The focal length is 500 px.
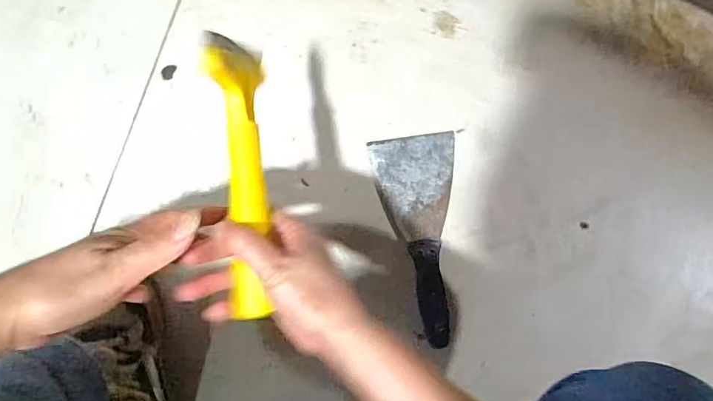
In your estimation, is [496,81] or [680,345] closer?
[496,81]

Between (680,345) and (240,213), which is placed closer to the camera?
(240,213)

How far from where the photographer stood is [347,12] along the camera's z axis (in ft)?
1.746

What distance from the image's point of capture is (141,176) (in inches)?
21.49

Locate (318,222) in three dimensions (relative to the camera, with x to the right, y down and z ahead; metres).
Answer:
(-0.043, 0.024, 0.558)

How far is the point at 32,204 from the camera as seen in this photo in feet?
1.778

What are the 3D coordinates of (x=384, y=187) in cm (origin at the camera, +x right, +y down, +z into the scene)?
(3.2, -1.5, 55.9)

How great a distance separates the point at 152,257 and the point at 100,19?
1.125 ft

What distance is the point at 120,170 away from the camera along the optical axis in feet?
1.777

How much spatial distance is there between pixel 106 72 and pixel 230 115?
26.9 centimetres

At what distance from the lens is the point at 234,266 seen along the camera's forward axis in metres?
0.338

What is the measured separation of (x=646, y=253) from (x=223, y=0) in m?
0.564

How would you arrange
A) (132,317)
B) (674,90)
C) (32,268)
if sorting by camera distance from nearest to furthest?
(32,268)
(132,317)
(674,90)

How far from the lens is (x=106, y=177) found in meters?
0.541

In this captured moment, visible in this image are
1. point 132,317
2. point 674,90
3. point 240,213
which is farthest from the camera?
point 674,90

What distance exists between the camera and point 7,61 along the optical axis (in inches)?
20.33

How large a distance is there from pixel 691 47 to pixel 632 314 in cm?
31.6

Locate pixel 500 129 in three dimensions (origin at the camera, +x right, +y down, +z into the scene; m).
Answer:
(0.164, -0.080, 0.567)

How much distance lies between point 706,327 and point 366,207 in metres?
0.453

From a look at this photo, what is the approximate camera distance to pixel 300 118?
547 mm

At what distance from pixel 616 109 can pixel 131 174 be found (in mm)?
553

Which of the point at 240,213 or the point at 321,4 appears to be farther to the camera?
the point at 321,4

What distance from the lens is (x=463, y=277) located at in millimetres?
594
